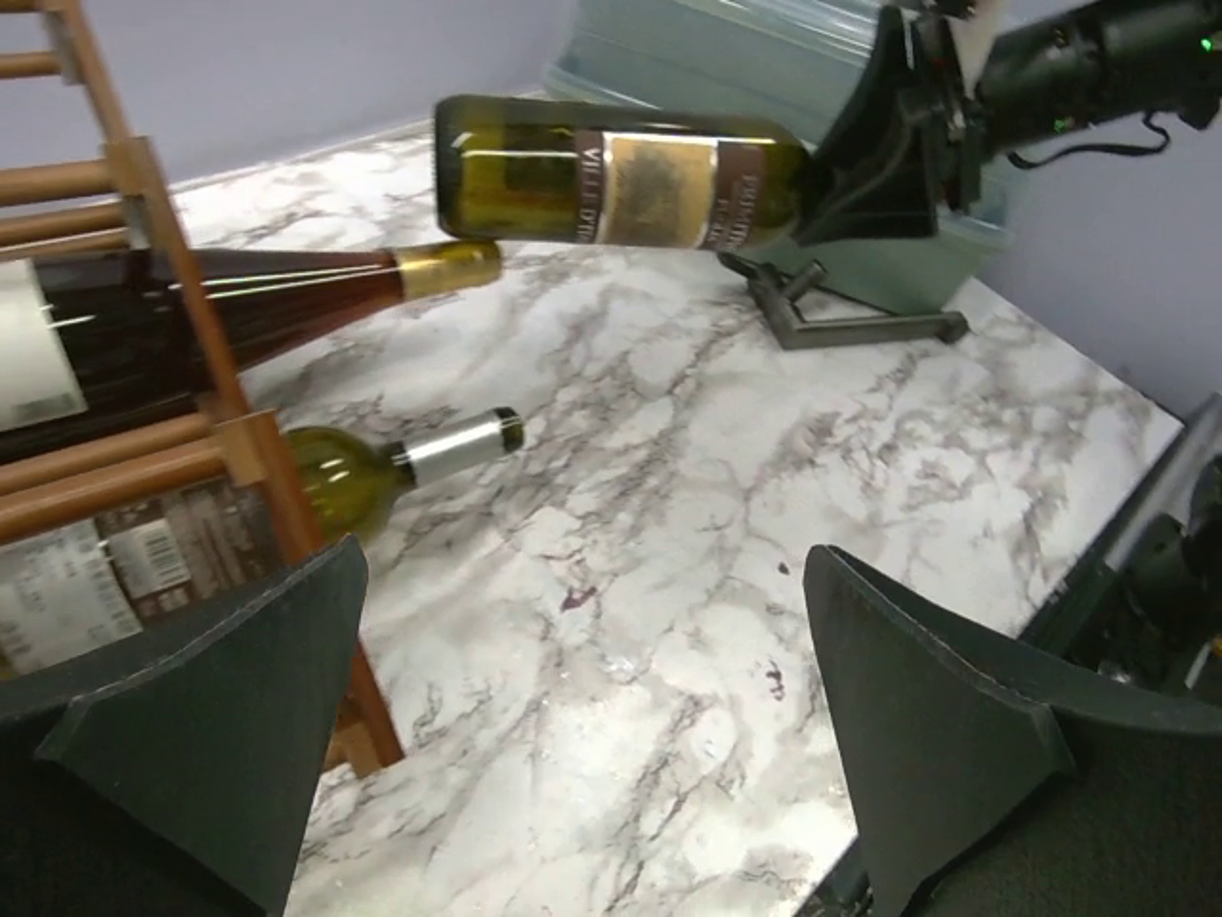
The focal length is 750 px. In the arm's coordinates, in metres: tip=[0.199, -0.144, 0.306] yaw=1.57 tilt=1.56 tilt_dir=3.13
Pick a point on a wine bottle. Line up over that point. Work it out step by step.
Wine bottle: pixel (545, 170)
Spot straight below the gripper: (503, 869)
Offset right in the image ≈ -0.016 m, after correcting for the viewing angle (in raw pixels, the point is right of the landing spot)
Offset up in the image ≈ 0.277 m
Image right, in the arm's axes = (cos(yaw), sin(yaw)) = (cos(1.57), sin(1.57)) = (0.001, 1.000)
Image up, in the arm's axes = (-sin(yaw), cos(yaw)) = (-1.000, 0.001)
Move = offset right × image right + offset up × image up = -0.016 × (0.001, 1.000) + 0.277 × (-1.000, 0.001) = (-0.277, -0.016) m
Goal = tip + move = (0.199, -0.144) + (-0.277, -0.016) = (-0.078, -0.160) m
Length of the move = √((-0.277)² + (-0.016)²) = 0.277 m
Lined up to begin with (within 0.02 m)? 0.277 ≥ 0.02, so no
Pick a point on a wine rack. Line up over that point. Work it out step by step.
Wine rack: pixel (231, 440)
Spot straight below the gripper: (503, 869)
Offset right in the image ≈ -0.099 m
Offset up in the image ≈ 0.067 m
Image right, in the arm's axes = (cos(yaw), sin(yaw)) = (cos(1.57), sin(1.57)) = (0.001, 1.000)
Image up, in the arm's axes = (-sin(yaw), cos(yaw)) = (-1.000, 0.001)
Move = offset right × image right + offset up × image up = -0.099 × (0.001, 1.000) + 0.067 × (-1.000, 0.001) = (-0.067, -0.099) m
Goal = tip + move = (0.199, -0.144) + (-0.067, -0.099) = (0.132, -0.243) m
Length of the move = √((-0.067)² + (-0.099)²) = 0.120 m
Lined up to begin with (within 0.02 m)? 0.120 ≥ 0.02, so no
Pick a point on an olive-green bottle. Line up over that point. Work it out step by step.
Olive-green bottle: pixel (354, 478)
Spot straight below the gripper: (503, 869)
Offset right in the image ≈ -0.096 m
Offset up in the image ≈ 0.159 m
Image right, in the arm's axes = (cos(yaw), sin(yaw)) = (cos(1.57), sin(1.57)) = (0.001, 1.000)
Image up, in the arm's axes = (-sin(yaw), cos(yaw)) = (-1.000, 0.001)
Move = offset right × image right + offset up × image up = -0.096 × (0.001, 1.000) + 0.159 × (-1.000, 0.001) = (-0.159, -0.096) m
Goal = tip + move = (0.199, -0.144) + (-0.159, -0.096) = (0.040, -0.240) m
Length of the move = √((-0.159)² + (-0.096)²) = 0.186 m
Lined up to begin with (within 0.02 m)? 0.186 ≥ 0.02, so no
